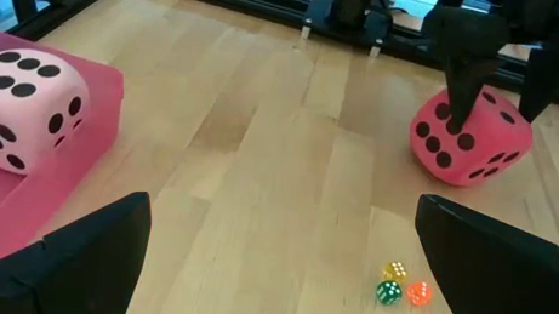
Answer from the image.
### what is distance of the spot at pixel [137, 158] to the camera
approximately 32.2 cm

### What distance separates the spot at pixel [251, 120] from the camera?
approximately 37.9 cm

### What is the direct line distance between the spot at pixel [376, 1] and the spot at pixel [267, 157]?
approximately 30.6 cm

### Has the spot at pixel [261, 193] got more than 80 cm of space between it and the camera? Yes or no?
no

